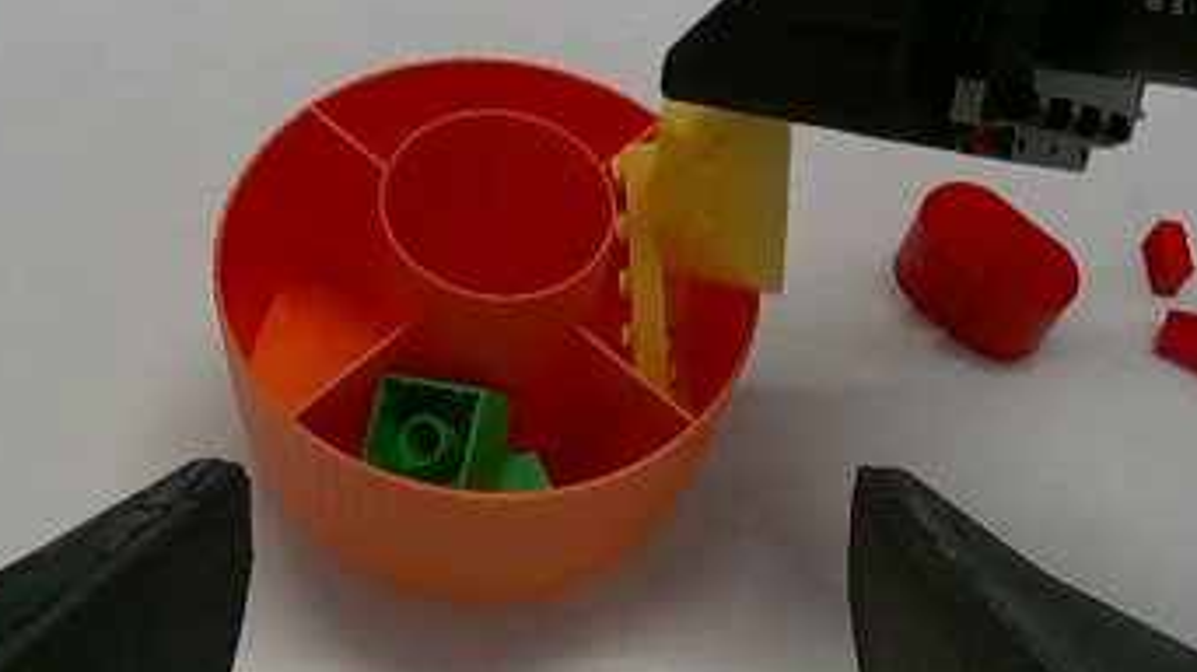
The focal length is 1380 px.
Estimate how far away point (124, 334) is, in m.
0.458
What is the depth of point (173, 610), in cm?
12.4
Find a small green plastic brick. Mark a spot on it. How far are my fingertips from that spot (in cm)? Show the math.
Where the fingertips would meet: pixel (543, 490), depth: about 14.9 cm
Small green plastic brick: pixel (435, 428), depth: about 35.8 cm
Forward = object depth - fingertip depth = 35.8 - 14.9 = 20.9 cm
Right of the fingertips: about -3.6 cm
Down from the fingertips: about 0.7 cm
Distance = sqrt(forward^2 + right^2 + down^2) = sqrt(20.9^2 + (-3.6)^2 + 0.7^2) = 21.2 cm
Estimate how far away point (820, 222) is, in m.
0.524
